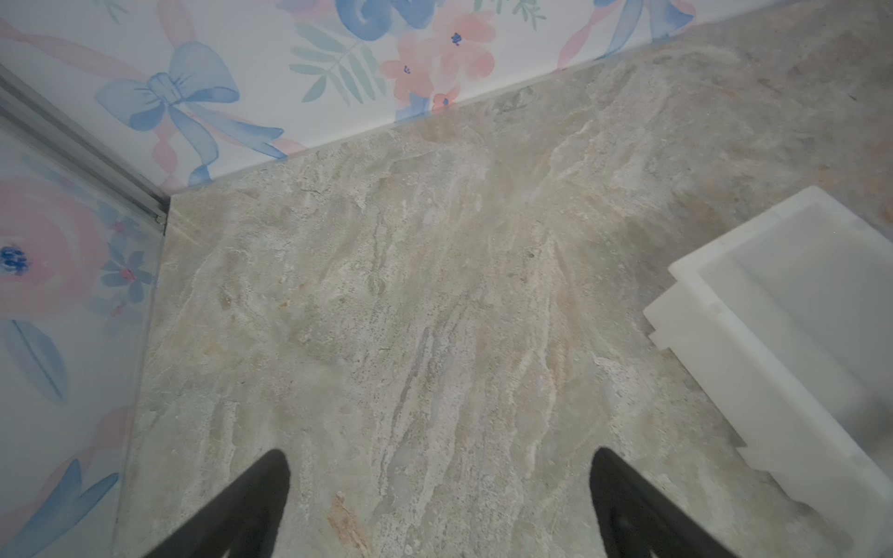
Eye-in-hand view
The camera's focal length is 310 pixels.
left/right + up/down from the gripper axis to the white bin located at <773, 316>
right by 26.8 cm; down by 5.0 cm

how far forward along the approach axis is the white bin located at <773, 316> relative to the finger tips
14.9 cm

